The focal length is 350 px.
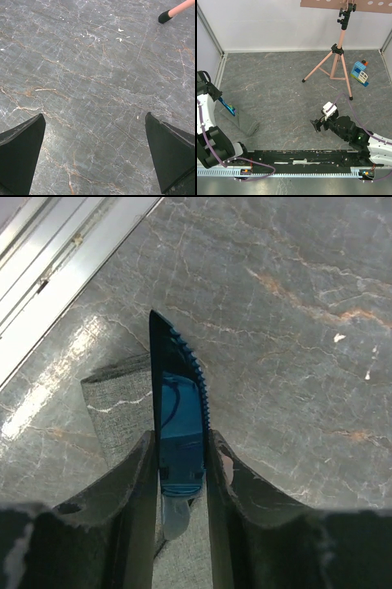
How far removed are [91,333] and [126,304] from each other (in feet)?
0.115

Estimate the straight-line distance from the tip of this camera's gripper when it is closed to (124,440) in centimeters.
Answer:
11.5

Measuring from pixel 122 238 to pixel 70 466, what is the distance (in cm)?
18.3

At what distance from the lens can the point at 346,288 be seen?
30.3 cm

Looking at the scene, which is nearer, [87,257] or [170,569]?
[87,257]

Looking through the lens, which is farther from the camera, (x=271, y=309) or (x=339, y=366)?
(x=339, y=366)

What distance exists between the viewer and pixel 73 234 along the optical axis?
0.255 meters

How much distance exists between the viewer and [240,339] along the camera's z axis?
0.960 feet

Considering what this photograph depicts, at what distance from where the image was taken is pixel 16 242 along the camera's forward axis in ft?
0.827

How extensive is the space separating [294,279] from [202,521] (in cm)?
21.3

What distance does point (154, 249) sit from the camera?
26.5cm

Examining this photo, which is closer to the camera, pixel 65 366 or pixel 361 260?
pixel 65 366

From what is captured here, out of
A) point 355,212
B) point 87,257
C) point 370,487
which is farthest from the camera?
point 370,487

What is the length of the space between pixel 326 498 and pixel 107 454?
0.708 feet

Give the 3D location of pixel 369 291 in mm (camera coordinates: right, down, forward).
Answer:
(150, -88, 307)

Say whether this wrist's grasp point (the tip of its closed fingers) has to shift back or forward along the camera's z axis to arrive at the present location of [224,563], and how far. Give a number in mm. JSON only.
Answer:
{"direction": "back", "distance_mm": 62}

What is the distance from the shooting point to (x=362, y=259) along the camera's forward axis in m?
0.300

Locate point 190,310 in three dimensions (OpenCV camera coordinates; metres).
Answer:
(-0.004, -0.066, 0.280)

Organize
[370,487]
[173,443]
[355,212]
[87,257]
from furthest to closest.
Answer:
[370,487]
[355,212]
[87,257]
[173,443]

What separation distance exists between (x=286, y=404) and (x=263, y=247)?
5.17 inches

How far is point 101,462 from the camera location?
290mm

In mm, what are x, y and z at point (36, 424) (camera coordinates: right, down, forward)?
(-126, 25, 273)

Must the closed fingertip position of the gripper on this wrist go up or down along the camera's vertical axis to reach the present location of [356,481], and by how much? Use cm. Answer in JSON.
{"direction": "down", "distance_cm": 6.7}

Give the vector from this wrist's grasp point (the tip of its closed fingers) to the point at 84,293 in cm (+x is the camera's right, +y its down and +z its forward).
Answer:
(-7.8, -9.4, 11.3)

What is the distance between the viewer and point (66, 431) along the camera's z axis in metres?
0.279

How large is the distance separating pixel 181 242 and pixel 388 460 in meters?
0.279

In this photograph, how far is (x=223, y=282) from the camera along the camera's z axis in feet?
0.921
